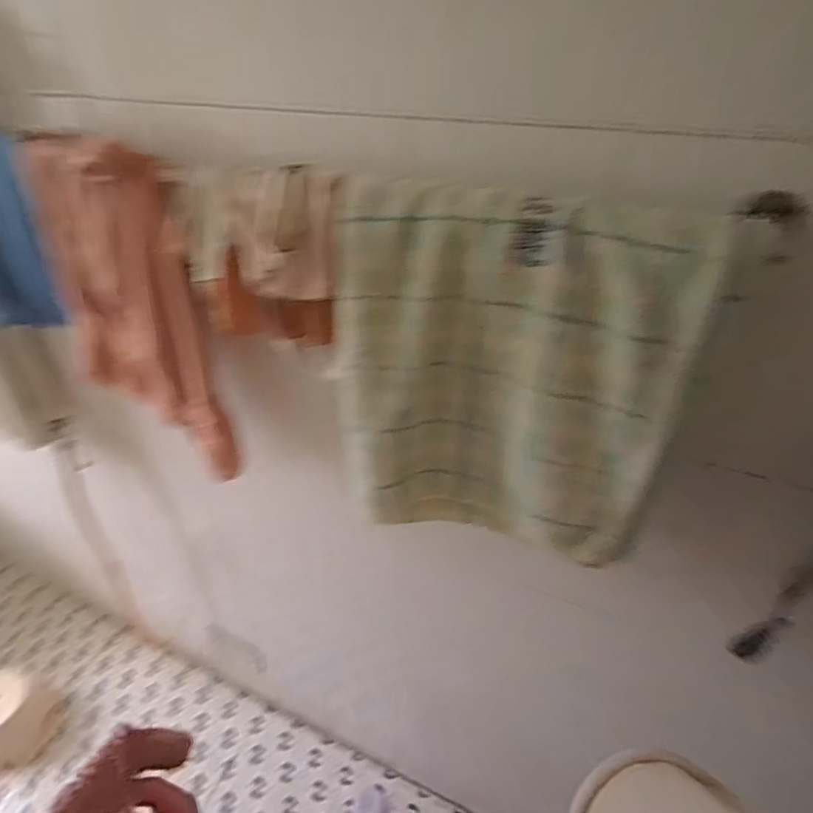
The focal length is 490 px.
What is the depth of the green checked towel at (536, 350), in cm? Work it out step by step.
Endpoints: (337, 283), (727, 283)
True size ≈ 38.2 cm
Size in pixels = 727 − 337 = 390 px
Distance from the camera = focal length × true size ÷ size in pixels = 490 × 38.2 ÷ 390 = 48.0 cm
